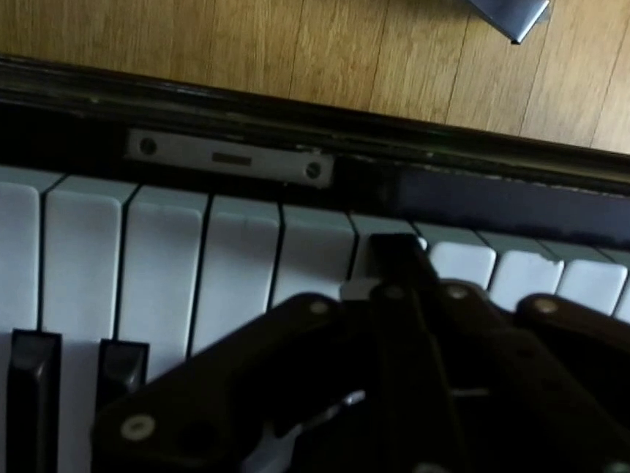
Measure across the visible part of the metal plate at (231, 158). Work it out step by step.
Physical size ≈ 6.8 cm
Opposite edges: (129, 144), (332, 172)
Size in pixels = √((332 − 129)² + (172 − 144)²) = 205 px
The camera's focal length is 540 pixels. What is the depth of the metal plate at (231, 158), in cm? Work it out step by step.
Depth = focal length × physical size / size in pixels = 540 × 6.8 / 205 = 17.9 cm
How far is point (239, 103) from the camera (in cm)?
22.0
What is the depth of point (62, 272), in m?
0.165
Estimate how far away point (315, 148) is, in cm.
18.1
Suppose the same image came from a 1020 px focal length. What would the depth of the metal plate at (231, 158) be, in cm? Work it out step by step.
Depth = focal length × physical size / size in pixels = 1020 × 6.8 / 205 = 33.8 cm
